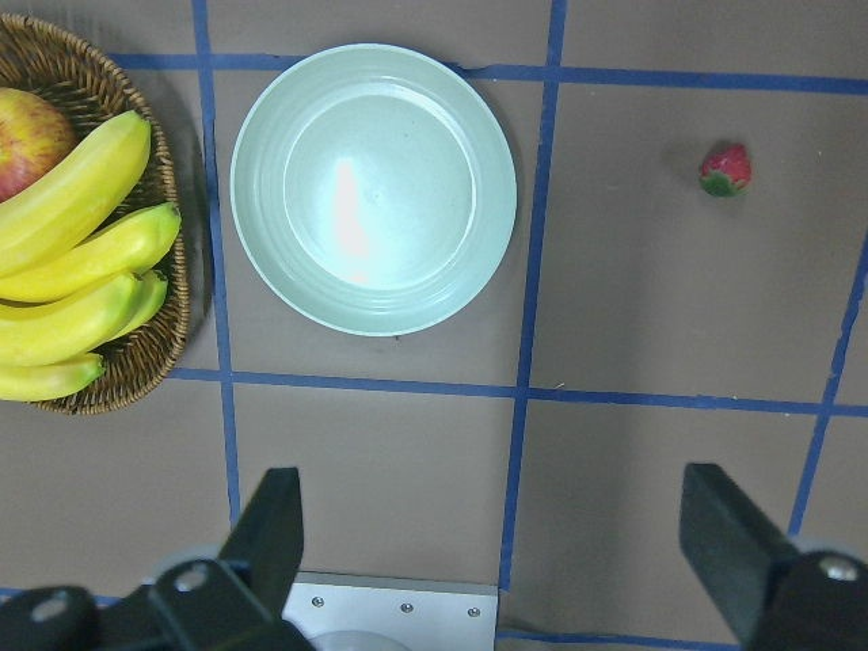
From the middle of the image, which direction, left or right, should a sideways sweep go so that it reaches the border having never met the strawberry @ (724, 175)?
left
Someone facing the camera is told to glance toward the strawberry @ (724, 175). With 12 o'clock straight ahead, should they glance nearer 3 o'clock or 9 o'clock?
9 o'clock
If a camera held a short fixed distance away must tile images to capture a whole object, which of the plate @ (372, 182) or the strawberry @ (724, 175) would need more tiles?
the plate
